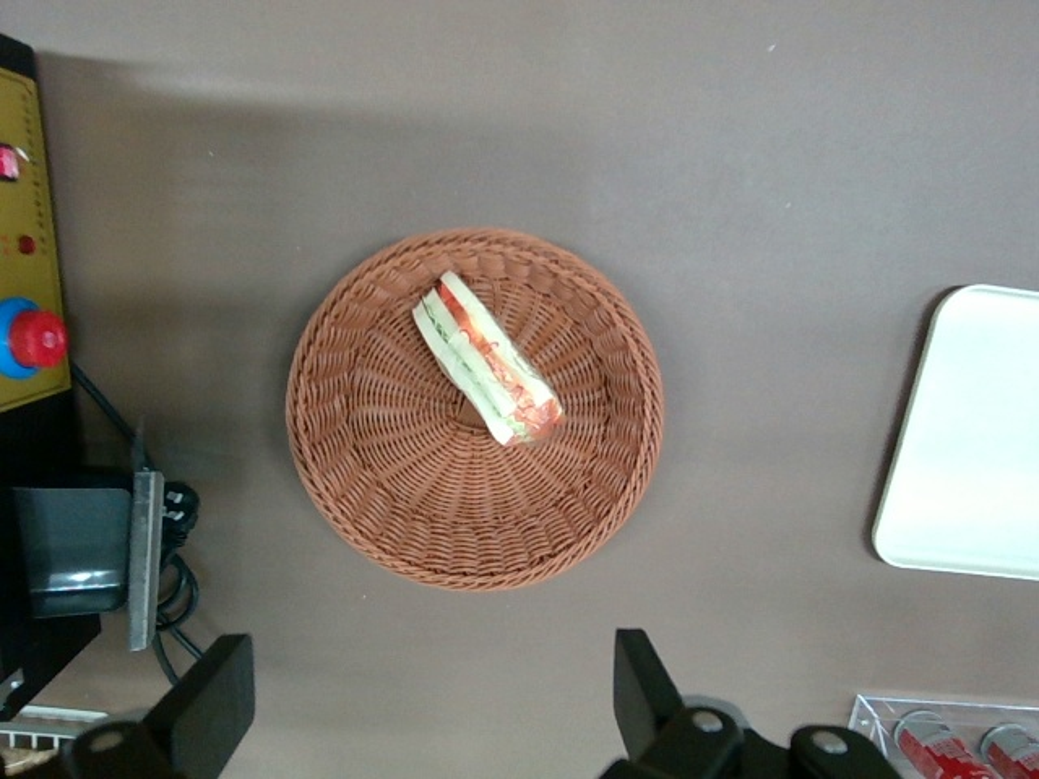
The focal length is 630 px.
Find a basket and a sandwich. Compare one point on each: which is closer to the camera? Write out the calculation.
Basket: at (390, 505), depth ≈ 54.5 cm
Sandwich: at (487, 356), depth ≈ 44.2 cm
Comparison: 44.2 < 54.5
Closer to the camera: sandwich
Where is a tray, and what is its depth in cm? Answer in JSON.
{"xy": [974, 440], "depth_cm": 57.3}
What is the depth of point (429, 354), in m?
0.52
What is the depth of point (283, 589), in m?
0.58
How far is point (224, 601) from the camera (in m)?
0.58
